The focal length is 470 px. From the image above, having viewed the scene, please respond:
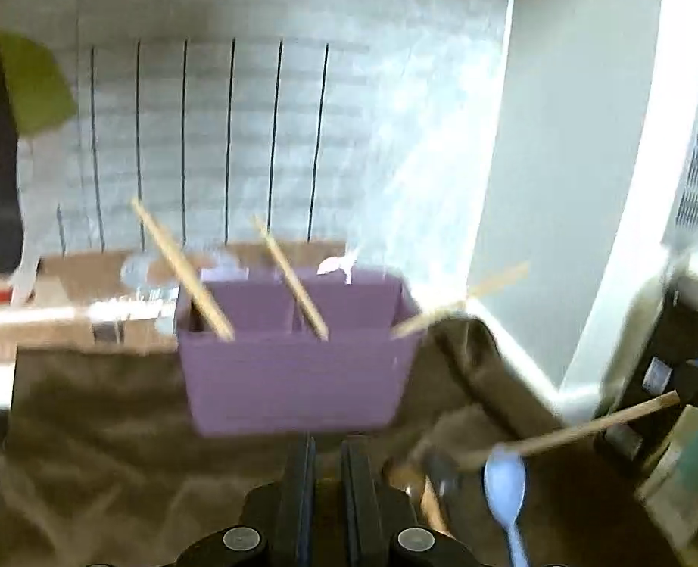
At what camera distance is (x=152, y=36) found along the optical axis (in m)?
0.326

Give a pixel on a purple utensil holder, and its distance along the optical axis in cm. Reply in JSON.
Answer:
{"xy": [297, 366], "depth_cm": 33.4}

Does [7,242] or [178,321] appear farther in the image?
[7,242]

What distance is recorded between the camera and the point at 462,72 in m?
0.420

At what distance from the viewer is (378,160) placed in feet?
1.447

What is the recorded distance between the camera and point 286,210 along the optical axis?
1.438ft

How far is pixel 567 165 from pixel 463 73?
142mm

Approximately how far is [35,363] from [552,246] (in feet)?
1.595

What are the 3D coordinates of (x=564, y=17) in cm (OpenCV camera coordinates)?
(19.1, -23.8, 33.1)

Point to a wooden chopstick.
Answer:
(573,430)

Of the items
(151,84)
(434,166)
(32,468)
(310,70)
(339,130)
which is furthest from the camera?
(434,166)

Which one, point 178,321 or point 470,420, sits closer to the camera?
point 178,321

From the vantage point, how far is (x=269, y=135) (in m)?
0.400

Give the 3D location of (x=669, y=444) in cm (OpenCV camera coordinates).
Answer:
(29.5, 13.8, 33.2)

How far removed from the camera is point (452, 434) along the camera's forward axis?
38.1cm

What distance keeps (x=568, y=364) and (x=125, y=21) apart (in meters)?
0.476

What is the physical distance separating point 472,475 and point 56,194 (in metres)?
0.439

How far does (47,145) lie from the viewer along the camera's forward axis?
337 mm

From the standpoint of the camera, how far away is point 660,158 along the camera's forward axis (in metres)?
0.287

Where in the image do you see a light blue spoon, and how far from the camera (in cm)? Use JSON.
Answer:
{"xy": [506, 498], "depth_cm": 32.2}
